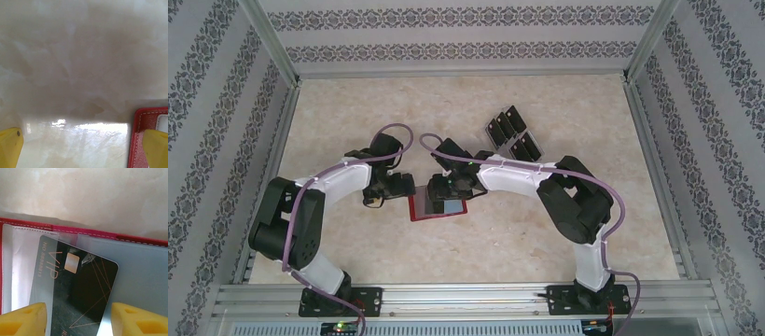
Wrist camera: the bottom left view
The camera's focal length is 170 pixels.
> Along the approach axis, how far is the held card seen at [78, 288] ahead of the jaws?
Roughly 1.4 cm.
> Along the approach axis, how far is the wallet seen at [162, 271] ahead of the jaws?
Roughly 0.9 cm.
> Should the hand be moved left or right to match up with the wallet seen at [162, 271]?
Right, as far as I can tell.
